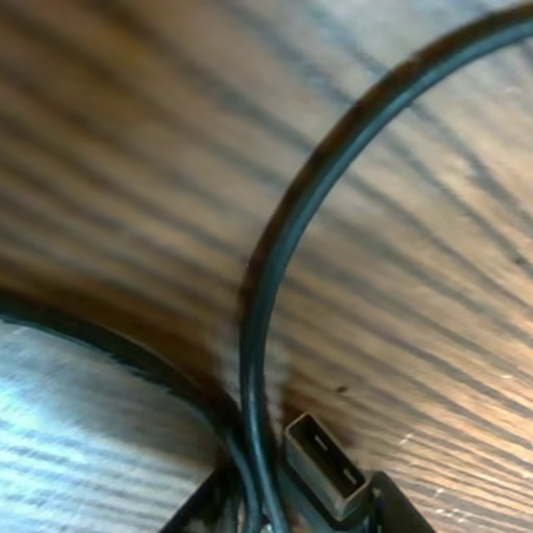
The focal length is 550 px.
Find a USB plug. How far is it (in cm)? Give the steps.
Location: (323, 473)
Endpoints: (289, 423), (351, 502)
Size in pixels = sqrt((351 - 289)^2 + (502 - 423)^2) = 100 px
True size ≈ 1.5 cm
Distance from the camera = focal length * true size / size in pixels = 550 * 1.5 / 100 = 8.2 cm
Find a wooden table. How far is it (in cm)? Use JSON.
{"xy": [20, 152], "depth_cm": 5.7}
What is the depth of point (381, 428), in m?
0.094
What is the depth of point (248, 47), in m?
0.057
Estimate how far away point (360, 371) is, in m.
0.085
